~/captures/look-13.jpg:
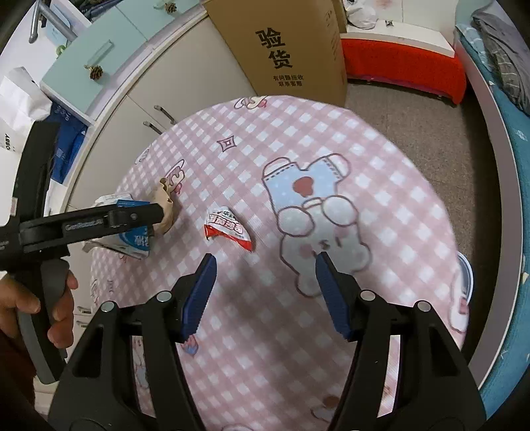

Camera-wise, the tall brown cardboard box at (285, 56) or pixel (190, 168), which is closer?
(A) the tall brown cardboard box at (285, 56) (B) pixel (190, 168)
(B)
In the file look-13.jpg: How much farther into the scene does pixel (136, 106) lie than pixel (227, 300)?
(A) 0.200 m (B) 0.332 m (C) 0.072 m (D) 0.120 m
(B)
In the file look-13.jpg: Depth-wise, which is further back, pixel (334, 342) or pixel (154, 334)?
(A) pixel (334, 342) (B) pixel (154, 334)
(A)
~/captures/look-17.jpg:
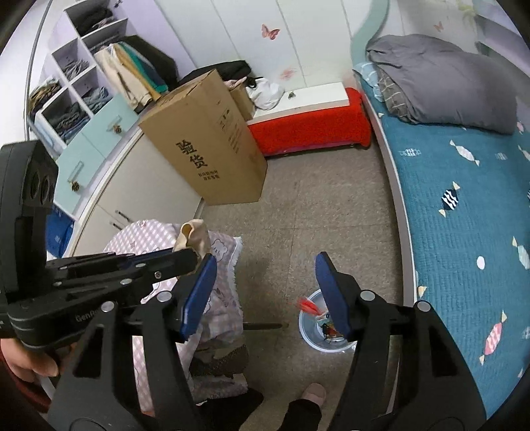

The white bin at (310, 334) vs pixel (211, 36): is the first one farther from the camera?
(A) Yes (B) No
(B)
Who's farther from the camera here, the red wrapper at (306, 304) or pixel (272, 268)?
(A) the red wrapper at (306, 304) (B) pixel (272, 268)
(B)
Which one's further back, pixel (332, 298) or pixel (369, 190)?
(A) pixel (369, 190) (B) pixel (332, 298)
(A)
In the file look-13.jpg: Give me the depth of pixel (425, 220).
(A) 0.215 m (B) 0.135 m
(B)
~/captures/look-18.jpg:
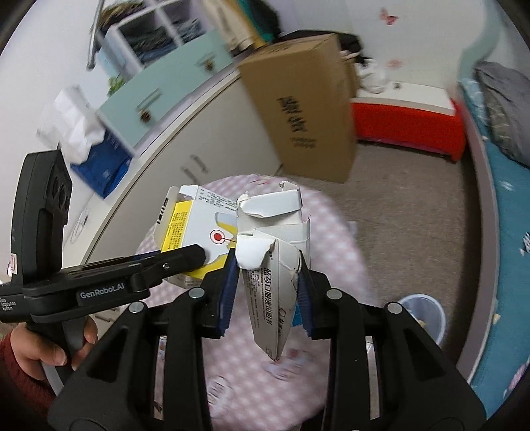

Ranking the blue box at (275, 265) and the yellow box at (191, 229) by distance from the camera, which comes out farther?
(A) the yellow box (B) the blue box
(A)
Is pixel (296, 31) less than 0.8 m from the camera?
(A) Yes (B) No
(B)
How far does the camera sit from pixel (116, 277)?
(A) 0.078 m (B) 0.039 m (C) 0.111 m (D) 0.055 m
(A)
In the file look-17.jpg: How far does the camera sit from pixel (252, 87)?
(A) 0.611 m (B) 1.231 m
(B)
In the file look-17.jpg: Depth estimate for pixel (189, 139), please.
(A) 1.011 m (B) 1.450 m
(A)
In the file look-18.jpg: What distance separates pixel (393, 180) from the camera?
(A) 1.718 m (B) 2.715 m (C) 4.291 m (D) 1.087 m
(D)
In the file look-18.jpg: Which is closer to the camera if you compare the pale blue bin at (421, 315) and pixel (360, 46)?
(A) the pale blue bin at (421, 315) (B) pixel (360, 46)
(A)
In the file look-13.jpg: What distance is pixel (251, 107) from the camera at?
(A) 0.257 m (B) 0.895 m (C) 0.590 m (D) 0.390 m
(A)
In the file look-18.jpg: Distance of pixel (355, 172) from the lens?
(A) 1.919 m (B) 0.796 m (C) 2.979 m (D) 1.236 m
(D)
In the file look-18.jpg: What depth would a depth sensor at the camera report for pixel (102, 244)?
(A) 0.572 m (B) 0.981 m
(A)
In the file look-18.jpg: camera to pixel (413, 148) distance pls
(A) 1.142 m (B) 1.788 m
(A)
